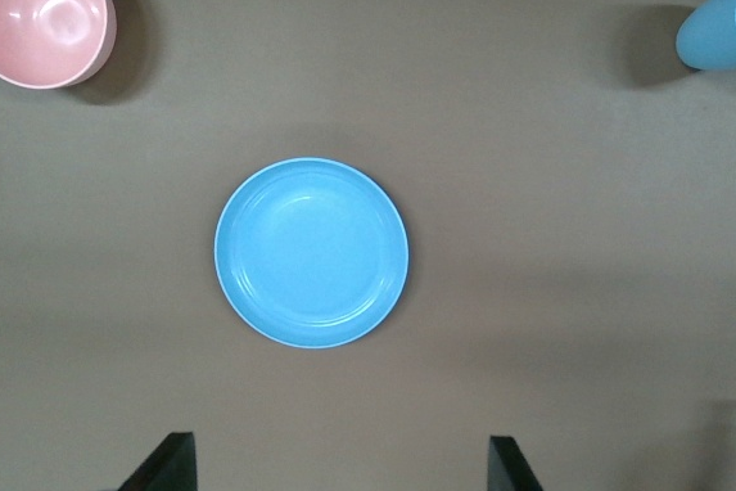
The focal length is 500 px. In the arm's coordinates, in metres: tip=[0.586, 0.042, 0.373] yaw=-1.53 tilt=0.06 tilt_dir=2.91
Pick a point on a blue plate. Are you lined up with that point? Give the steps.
Blue plate: pixel (312, 239)
Where the gripper would land: (371, 262)
Error right in the image: about -0.061 m
Error up in the image: about 0.025 m
Image right, in the arm's axes = (cos(yaw), sin(yaw)) = (cos(-1.53), sin(-1.53)) = (0.041, -0.999)
Image up, in the arm's axes = (-sin(yaw), cos(yaw)) = (0.999, 0.041)
Move = error right * image right + error up * image up = -0.061 * (0.041, -0.999) + 0.025 * (0.999, 0.041) = (0.022, 0.062) m
New position = tip + move = (0.586, 0.042) + (0.022, 0.062) = (0.608, 0.104) m
Distance to move = sqrt(0.022^2 + 0.062^2) = 0.066 m
Lined up (within 0.02 m)? 0.066 >= 0.02, so no
